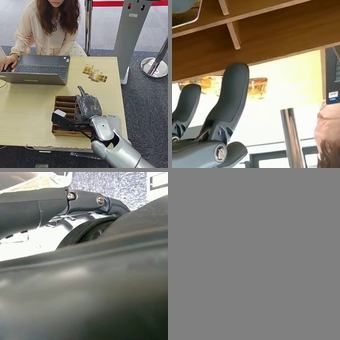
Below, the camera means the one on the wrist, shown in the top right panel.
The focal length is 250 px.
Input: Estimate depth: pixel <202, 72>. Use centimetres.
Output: ~18.5 cm
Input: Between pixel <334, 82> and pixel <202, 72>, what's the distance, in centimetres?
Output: ~37.2 cm
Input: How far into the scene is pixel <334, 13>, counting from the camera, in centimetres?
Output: ~18.5 cm
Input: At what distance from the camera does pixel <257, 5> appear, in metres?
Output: ~0.166 m
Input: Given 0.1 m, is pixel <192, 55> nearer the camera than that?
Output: No
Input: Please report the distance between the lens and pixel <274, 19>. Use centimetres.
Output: ~19.3 cm
